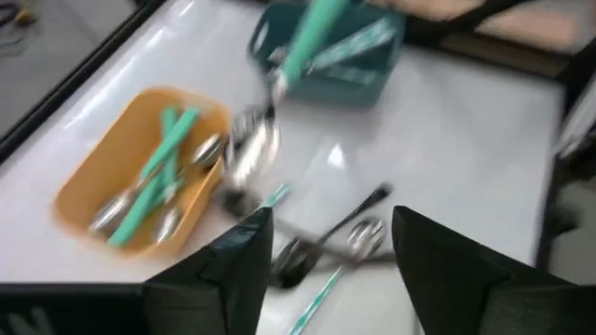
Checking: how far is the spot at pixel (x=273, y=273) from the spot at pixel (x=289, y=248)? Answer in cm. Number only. 3.3
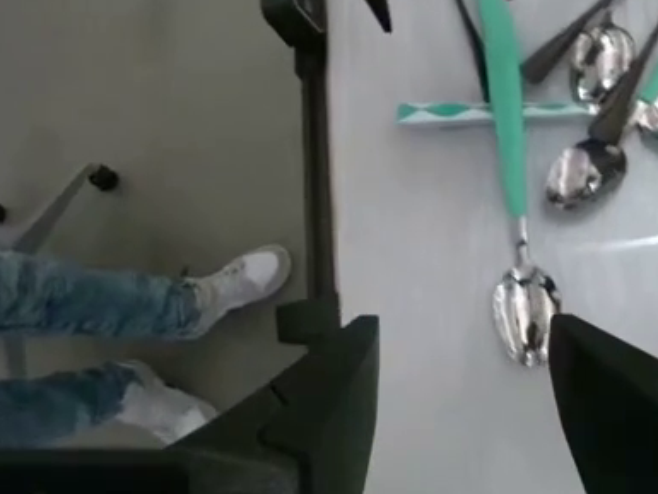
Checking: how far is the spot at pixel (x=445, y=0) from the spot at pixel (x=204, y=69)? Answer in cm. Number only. 125.7
